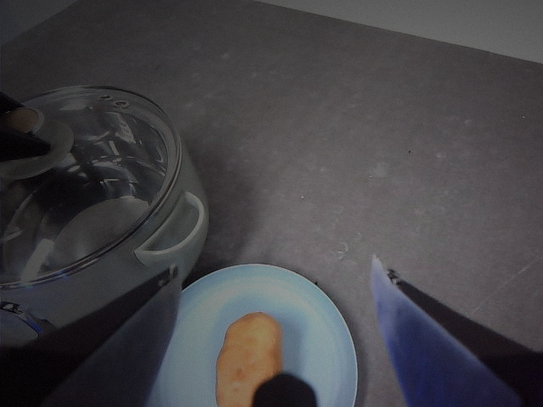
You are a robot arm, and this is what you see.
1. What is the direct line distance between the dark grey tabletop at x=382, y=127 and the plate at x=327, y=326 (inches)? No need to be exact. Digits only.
12
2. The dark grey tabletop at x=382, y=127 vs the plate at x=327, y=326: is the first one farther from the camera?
yes
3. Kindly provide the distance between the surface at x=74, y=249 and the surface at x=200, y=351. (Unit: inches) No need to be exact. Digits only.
8
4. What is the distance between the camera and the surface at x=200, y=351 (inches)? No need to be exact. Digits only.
15
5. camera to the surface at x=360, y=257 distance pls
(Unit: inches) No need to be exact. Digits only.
17
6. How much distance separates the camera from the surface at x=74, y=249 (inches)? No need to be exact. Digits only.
17
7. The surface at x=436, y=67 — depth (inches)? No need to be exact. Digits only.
25
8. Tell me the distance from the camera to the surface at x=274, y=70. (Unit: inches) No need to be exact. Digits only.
26
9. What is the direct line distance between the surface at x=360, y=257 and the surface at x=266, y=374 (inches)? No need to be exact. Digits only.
7
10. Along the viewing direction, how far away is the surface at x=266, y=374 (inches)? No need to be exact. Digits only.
12
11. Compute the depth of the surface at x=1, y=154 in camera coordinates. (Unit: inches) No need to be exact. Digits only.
12
